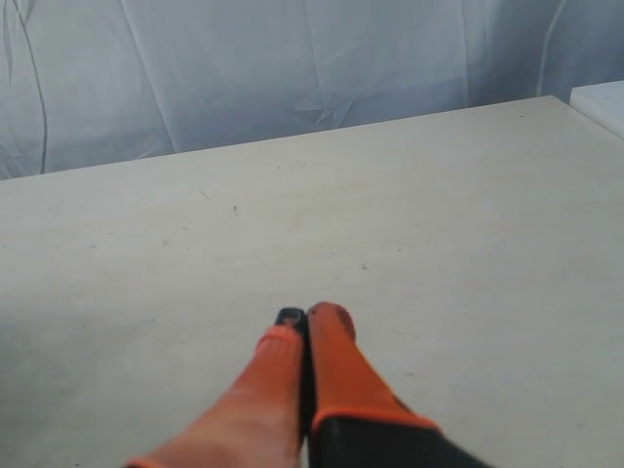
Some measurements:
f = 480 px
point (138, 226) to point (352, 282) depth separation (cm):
12.6
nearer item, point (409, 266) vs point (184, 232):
point (409, 266)
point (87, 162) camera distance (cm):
77.0
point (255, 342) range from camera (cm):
36.4
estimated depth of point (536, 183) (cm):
48.3
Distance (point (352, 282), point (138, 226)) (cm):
26.1
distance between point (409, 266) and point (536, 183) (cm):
17.6
